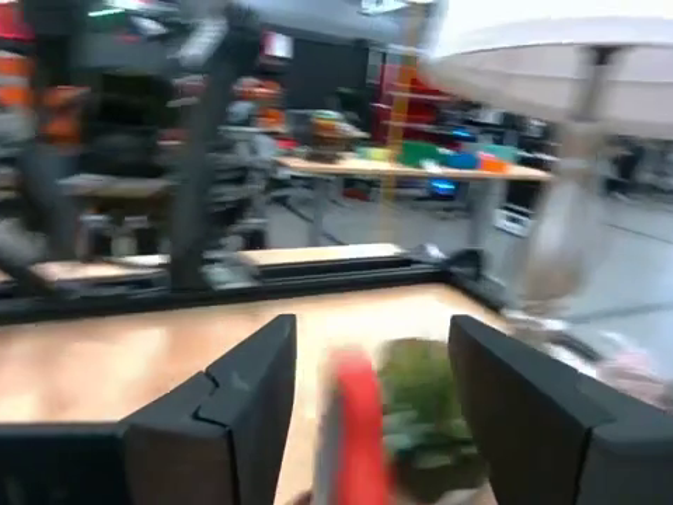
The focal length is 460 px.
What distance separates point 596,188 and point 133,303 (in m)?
0.459

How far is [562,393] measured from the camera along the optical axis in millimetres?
66

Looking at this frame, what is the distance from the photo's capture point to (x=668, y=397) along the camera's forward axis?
390 millimetres

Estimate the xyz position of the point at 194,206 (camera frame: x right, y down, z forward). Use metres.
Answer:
(-0.101, -0.032, 0.318)

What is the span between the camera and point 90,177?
11.11 inches

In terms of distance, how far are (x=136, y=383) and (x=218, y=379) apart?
0.354 meters

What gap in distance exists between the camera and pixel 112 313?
0.481 m

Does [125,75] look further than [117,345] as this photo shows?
No

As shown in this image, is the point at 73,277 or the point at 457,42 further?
the point at 73,277

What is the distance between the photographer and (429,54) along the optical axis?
1.158 feet

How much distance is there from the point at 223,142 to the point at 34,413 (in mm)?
249

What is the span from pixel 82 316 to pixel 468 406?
47.9 centimetres

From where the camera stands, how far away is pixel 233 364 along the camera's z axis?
0.252 feet

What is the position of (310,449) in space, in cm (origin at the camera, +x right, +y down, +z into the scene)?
(-1.9, 14.4, 32.9)

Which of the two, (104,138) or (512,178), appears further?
(512,178)

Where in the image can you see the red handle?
[355,421]

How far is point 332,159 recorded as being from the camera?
2.480 m

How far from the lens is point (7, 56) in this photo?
6.295 ft
